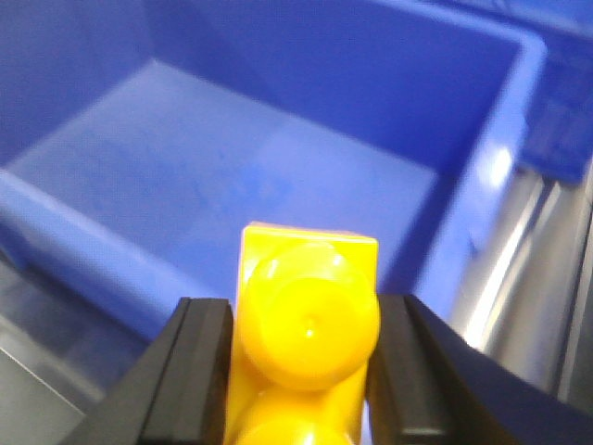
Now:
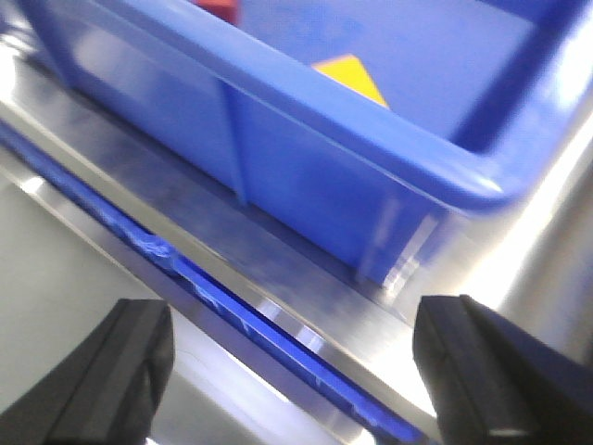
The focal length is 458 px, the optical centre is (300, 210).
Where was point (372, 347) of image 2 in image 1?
out of view
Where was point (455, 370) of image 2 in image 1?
on the gripper
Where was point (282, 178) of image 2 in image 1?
hidden
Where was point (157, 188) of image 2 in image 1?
[96, 349]
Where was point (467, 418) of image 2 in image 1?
on the gripper
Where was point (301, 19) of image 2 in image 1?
[227, 166]
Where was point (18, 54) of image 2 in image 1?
out of view
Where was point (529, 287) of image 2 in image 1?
hidden
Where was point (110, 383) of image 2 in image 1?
on the gripper
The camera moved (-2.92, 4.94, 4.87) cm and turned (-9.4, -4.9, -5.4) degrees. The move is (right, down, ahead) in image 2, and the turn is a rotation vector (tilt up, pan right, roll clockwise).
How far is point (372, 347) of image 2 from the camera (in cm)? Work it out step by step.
Match in image 1: out of view, so can't triangulate
Depth ≈ 28.1 cm
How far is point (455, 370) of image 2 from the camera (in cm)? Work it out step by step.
Match in image 1: it moves with the camera, so can't triangulate
Depth ≈ 10.2 cm
